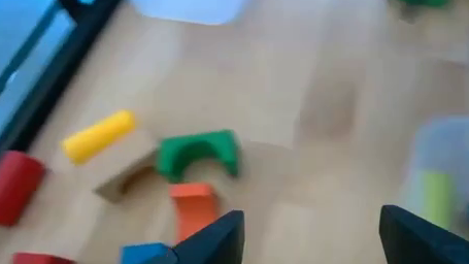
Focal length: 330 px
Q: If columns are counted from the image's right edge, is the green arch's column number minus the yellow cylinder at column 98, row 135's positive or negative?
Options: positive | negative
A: negative
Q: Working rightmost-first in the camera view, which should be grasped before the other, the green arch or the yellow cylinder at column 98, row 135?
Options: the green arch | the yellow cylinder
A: the green arch
